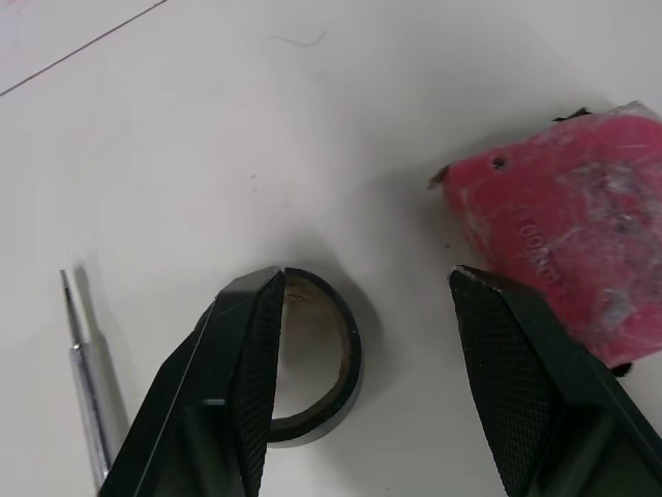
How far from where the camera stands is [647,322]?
0.280 ft

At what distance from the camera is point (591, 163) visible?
9.5 centimetres

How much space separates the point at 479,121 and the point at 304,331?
0.264 feet

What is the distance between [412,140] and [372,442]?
0.084 m

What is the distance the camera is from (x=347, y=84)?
132 millimetres

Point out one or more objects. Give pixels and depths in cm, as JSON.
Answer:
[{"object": "small black tape roll", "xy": [322, 363], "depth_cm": 10.7}, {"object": "pink tape measure", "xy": [564, 233], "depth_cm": 9.2}, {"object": "thin metal rod", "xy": [87, 399], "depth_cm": 11.3}]

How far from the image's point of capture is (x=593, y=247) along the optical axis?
9.0 cm

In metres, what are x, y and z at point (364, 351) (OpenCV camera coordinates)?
(0.008, 0.027, 0.105)

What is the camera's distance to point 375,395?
0.329ft

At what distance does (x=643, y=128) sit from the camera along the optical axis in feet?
0.313

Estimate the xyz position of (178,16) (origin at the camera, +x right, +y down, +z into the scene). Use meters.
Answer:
(-0.058, -0.087, 0.151)

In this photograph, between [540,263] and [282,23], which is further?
[282,23]

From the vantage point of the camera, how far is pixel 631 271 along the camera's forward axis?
0.087m

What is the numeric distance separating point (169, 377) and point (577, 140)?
0.102m

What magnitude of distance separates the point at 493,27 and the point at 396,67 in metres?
0.034

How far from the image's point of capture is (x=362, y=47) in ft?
0.444

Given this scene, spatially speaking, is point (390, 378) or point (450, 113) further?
point (450, 113)

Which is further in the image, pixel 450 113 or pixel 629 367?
pixel 450 113
